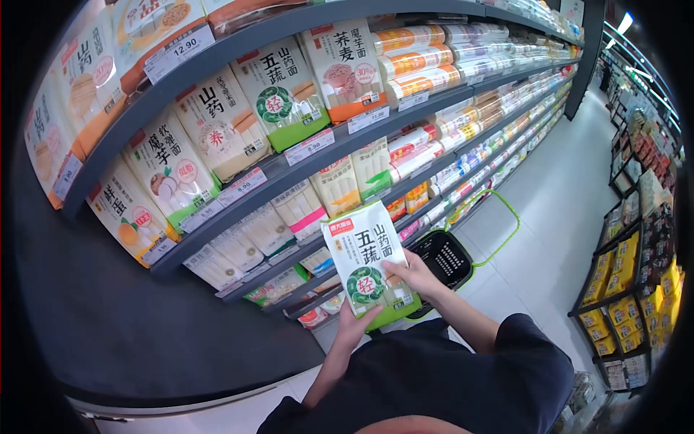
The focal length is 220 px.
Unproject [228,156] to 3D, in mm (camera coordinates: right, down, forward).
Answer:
(-257, -122, 396)

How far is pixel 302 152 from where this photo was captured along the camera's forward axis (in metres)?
0.41

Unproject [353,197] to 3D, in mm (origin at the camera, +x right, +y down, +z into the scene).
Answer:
(2, -53, 664)

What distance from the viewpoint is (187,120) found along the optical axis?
0.30m

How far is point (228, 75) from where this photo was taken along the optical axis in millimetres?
310

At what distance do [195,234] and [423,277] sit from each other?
0.47 meters

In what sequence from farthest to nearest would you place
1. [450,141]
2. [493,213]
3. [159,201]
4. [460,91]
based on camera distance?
[493,213]
[450,141]
[460,91]
[159,201]

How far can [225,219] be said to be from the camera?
0.40 metres

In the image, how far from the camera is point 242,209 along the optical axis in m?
0.41

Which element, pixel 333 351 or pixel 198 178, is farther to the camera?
pixel 333 351

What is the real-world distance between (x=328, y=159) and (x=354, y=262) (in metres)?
0.22

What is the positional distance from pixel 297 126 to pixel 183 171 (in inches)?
9.98

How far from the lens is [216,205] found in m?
0.37

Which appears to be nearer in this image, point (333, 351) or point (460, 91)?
point (333, 351)

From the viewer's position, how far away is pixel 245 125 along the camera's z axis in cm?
38.4

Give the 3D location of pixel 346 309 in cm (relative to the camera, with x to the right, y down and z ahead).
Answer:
(-1.2, 19.0, 42.1)

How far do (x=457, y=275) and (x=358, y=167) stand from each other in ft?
3.80

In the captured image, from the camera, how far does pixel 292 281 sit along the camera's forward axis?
842 millimetres

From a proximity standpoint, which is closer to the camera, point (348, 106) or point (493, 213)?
point (348, 106)

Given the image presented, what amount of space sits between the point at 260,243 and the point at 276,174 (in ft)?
0.95

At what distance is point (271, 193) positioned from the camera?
16.72 inches

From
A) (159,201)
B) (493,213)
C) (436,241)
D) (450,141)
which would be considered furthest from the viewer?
(493,213)

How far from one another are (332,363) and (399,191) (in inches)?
21.99
